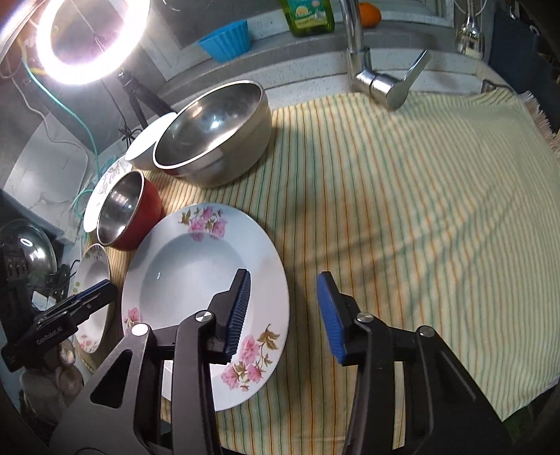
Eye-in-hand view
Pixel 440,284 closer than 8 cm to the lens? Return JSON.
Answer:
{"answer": false}
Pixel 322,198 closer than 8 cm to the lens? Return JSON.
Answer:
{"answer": false}
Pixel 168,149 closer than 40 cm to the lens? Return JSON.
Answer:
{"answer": true}
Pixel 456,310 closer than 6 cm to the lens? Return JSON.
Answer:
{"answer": false}
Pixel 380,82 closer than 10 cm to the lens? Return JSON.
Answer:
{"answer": false}
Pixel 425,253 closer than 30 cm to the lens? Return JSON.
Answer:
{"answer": true}
